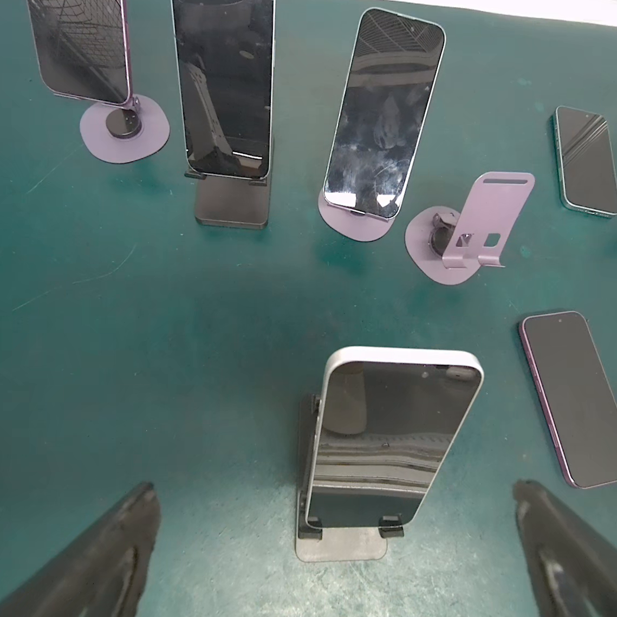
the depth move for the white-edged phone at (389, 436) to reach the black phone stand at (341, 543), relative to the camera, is farther
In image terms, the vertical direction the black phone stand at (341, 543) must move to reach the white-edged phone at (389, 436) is up.
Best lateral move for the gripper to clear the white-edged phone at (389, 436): left.
